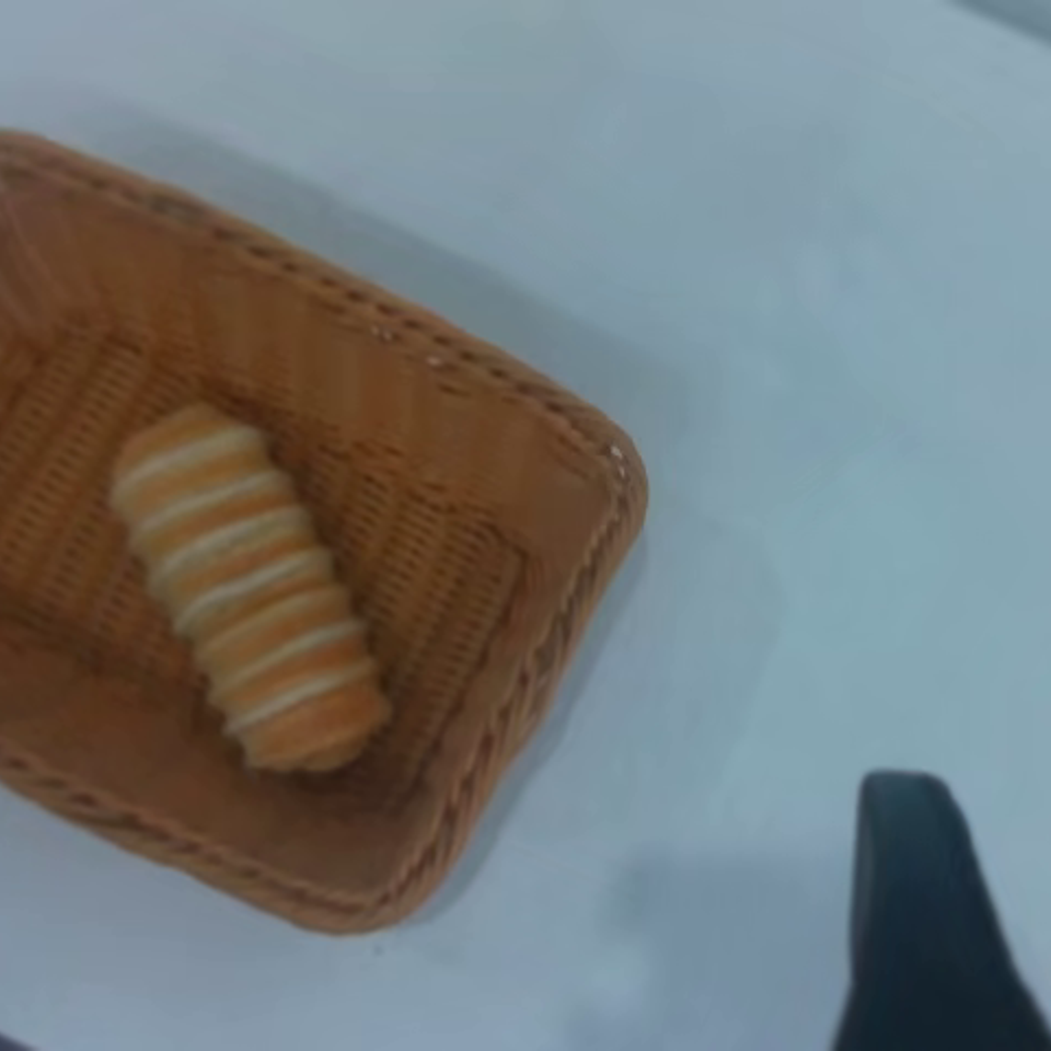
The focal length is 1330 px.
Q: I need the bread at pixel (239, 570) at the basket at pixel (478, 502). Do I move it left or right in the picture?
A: Right
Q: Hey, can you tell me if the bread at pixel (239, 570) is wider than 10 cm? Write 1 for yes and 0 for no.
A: 0
